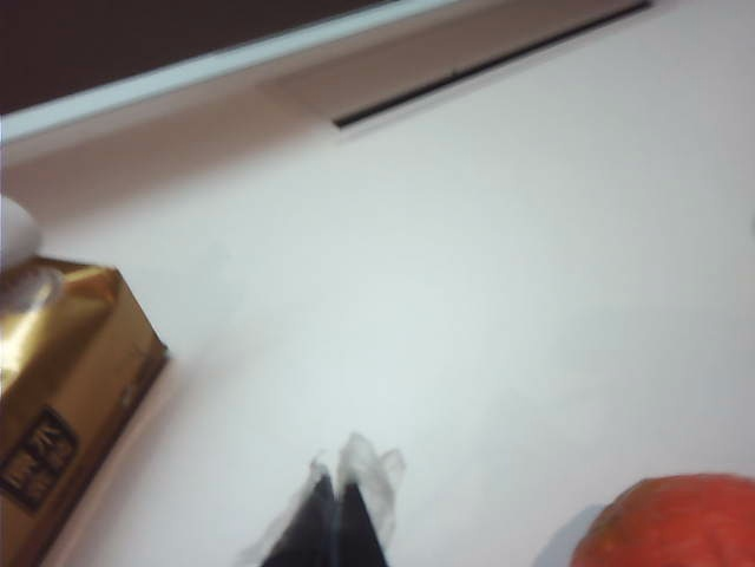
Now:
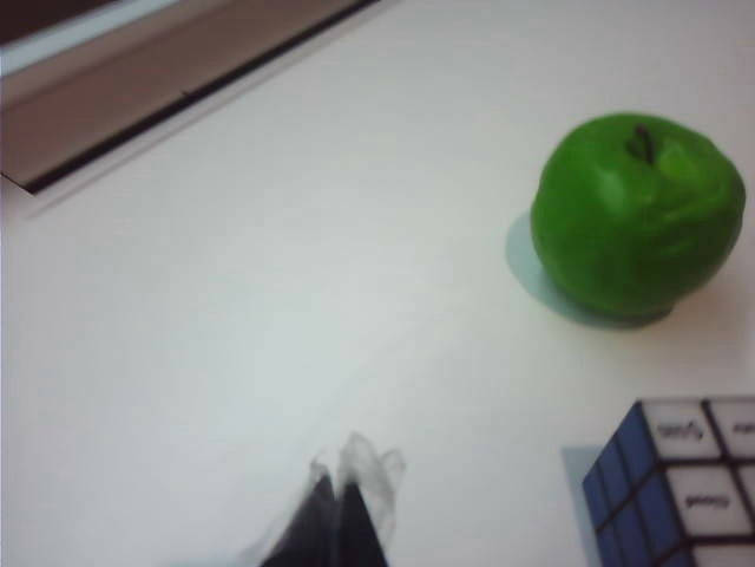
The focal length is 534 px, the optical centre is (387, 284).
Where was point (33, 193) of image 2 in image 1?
[340, 126]
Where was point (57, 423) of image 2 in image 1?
[360, 282]
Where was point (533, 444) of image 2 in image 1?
out of view
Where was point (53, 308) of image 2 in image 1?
[355, 208]
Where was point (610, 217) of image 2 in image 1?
out of view
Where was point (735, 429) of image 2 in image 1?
out of view
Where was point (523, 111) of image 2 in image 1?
out of view
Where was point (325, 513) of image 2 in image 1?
on the gripper
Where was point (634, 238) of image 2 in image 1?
out of view
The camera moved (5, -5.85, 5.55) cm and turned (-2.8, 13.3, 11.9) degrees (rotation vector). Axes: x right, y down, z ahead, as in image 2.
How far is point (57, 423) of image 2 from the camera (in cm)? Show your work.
Match in image 1: (360, 282)
Lens distortion: small
Corrected for the turn = (360, 282) rotated by (2.8, -13.3, -11.9) degrees = (230, 274)
Parallax in x = 230 - 57 = 173 px
Pixels from centre = 230 - 387 = -157 px
Depth = (focal length · move right - pixels from centre · move ahead) / parallax = (534 · 5 - (-157) · 5.55) / 173 = (2670 - (-871.35)) / 173 = 3541.35 / 173 = 20.5 cm
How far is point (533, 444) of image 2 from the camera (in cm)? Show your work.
Match in image 1: out of view, so can't triangulate
Depth ≈ 20.5 cm
